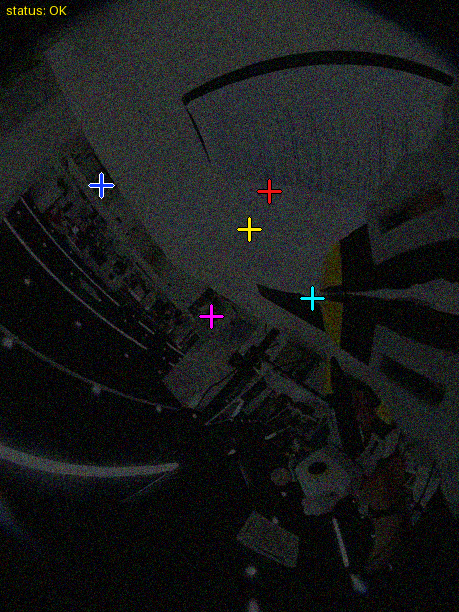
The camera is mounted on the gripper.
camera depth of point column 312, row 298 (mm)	371
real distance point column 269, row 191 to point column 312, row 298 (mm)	223
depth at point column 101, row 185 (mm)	3103
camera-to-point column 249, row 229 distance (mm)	333
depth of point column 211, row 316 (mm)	3457
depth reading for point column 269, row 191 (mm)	228
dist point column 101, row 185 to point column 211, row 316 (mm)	3638
